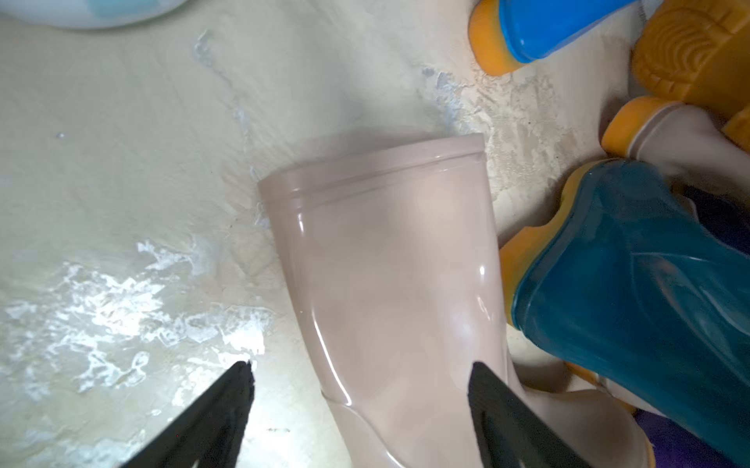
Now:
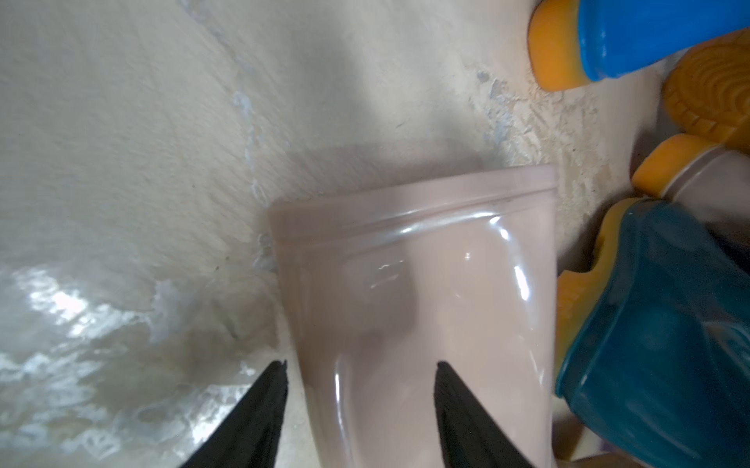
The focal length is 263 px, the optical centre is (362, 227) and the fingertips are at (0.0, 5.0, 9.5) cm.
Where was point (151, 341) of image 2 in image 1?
[193, 273]
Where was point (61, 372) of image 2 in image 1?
[143, 290]
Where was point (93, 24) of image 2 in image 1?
[147, 78]
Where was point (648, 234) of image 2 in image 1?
[601, 189]
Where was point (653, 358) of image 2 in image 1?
[585, 284]
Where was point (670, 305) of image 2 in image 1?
[608, 243]
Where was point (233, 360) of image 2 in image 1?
[246, 289]
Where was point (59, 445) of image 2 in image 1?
[144, 335]
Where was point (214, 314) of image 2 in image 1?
[231, 257]
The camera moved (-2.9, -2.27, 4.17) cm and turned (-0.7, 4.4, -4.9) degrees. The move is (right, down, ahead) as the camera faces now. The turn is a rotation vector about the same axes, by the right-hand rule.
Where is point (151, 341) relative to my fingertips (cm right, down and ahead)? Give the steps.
Match in image 1: (193, 273)
Lens distortion: small
Without the rotation = (193, 273) rotated by (0.7, -4.4, 4.9) degrees = (160, 256)
Shift in y = 256 − 341 = -85 px
Pixels from centre = 256 − 227 = 29 px
Depth = (focal length × move down − pixels from centre × move ahead) / shift = (263 × (-2.27) − 29 × 4.17) / (-85) = (-597.01 − 120.93) / (-85) = -717.94 / (-85) = 8.4 cm
Right of the camera ≈ -6.8 cm
Down from the camera ≈ 3.5 cm
Offset = (right, down, depth) − fingertips = (-6.8, 3.5, 8.4) − (0.0, 5.0, 9.5) = (-6.8, -1.5, -1.1) cm
Would the fingertips close on that exact spot? no
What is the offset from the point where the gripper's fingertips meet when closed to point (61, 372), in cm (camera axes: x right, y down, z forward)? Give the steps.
Match in image 1: (143, 290)
Lens distortion: small
Without the rotation = (143, 290) rotated by (0.7, -4.4, 4.9) degrees = (102, 270)
Shift in y = 270 − 372 = -102 px
Pixels from centre = 270 − 227 = 43 px
Depth = (focal length × move down − pixels from centre × move ahead) / shift = (263 × (-2.27) − 43 × 4.17) / (-102) = (-597.01 − 179.31) / (-102) = -776.32 / (-102) = 7.6 cm
Right of the camera ≈ -8.7 cm
Down from the camera ≈ 4.0 cm
Offset = (right, down, depth) − fingertips = (-8.7, 4.0, 7.6) − (0.0, 5.0, 9.5) = (-8.7, -1.0, -1.9) cm
Would the fingertips close on that exact spot? no
